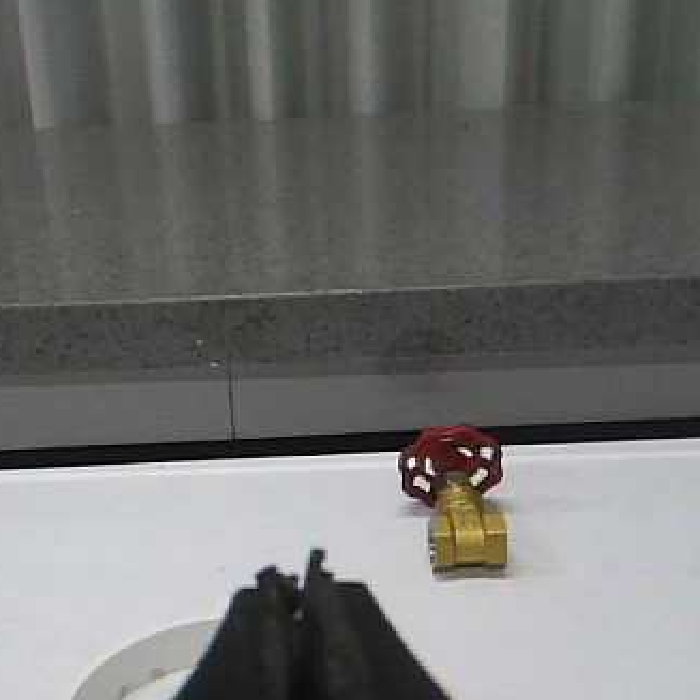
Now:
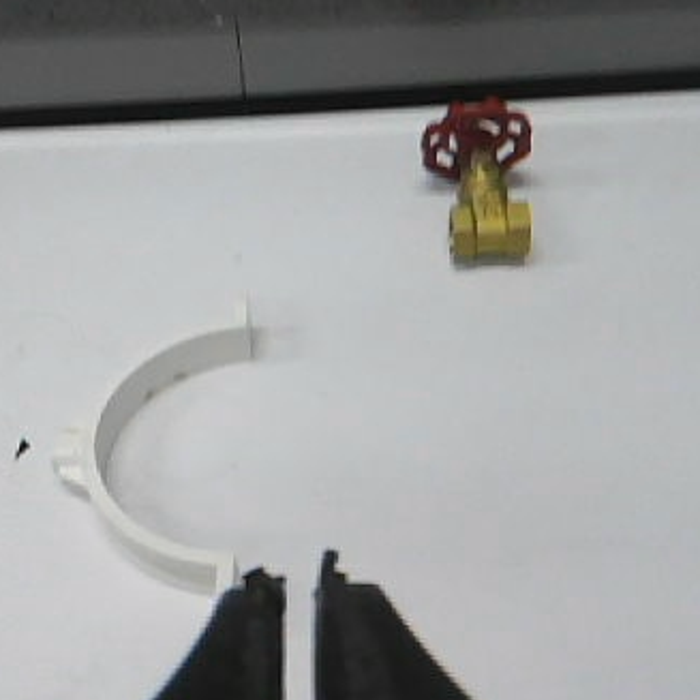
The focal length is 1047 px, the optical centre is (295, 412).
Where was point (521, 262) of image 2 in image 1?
[500, 573]
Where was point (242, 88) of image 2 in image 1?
[232, 433]
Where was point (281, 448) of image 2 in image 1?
out of view
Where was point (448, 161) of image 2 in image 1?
[426, 486]
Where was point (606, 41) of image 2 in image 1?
[566, 392]
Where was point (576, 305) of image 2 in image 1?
[559, 610]
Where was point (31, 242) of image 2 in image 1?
[18, 555]
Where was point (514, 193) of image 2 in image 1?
[490, 510]
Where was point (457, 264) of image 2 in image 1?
[437, 573]
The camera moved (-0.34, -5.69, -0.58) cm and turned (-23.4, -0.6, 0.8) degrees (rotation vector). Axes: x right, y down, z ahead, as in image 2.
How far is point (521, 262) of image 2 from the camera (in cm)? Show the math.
Same point in image 1: (500, 573)
Lens distortion: small
Corrected for the turn = (500, 573) rotated by (23.4, 0.6, -0.8) degrees = (515, 135)
Parallax in y = 135 − 262 = -127 px
Pixels from centre = 135 − 412 = -277 px
Depth = (focal length × move down − pixels from centre × move ahead) / parallax = (1047 × (-5.69) − (-277) × (-0.58)) / (-127) = (-5957.43 − 160.66) / (-127) = -6118.09 / (-127) = 48.2 cm
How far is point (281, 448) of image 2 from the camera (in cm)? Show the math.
Same point in image 1: out of view, so can't triangulate
Depth ≈ 41.3 cm
